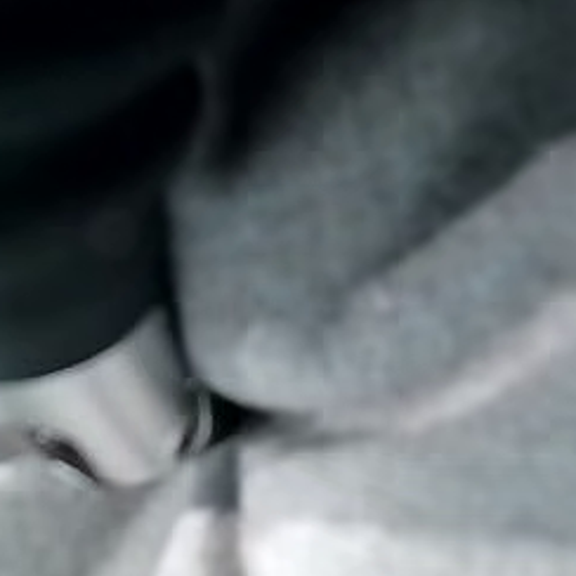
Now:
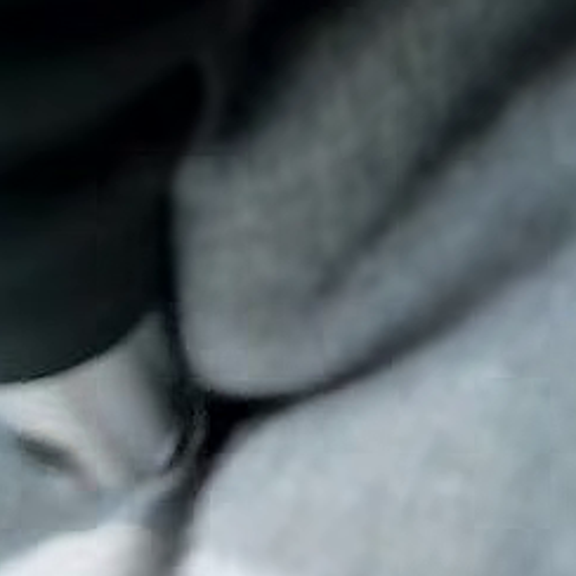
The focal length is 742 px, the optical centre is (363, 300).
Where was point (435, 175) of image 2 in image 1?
moved
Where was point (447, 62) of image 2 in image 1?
moved
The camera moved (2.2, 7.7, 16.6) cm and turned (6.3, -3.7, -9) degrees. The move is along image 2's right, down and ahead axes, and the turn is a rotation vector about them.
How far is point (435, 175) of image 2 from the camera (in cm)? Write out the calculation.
In image 1: it moved, so can't triangulate
Depth by eye ≈ 6.8 cm
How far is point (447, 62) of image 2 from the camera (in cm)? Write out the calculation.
In image 1: it moved, so can't triangulate
Depth by eye ≈ 6.5 cm
